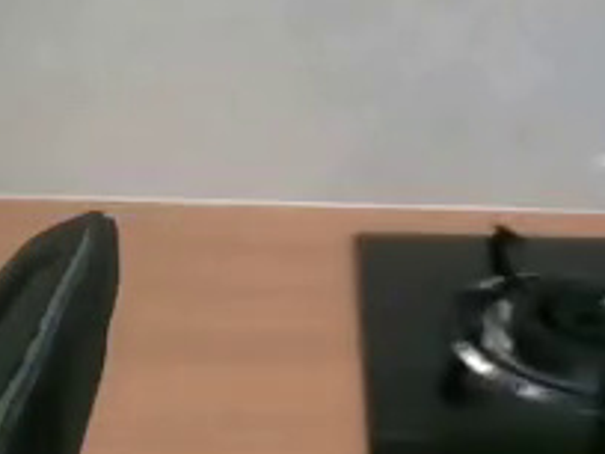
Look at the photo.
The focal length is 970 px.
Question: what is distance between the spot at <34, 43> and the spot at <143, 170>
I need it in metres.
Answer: Approx. 0.143 m.

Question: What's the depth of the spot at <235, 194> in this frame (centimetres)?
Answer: Approx. 92.3 cm.

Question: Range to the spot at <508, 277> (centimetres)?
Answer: Approx. 73.6 cm.

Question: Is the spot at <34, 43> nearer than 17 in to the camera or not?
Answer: No.

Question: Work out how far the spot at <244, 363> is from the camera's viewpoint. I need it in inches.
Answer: Approx. 26.4 in.

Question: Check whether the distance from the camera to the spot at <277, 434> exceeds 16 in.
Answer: Yes.

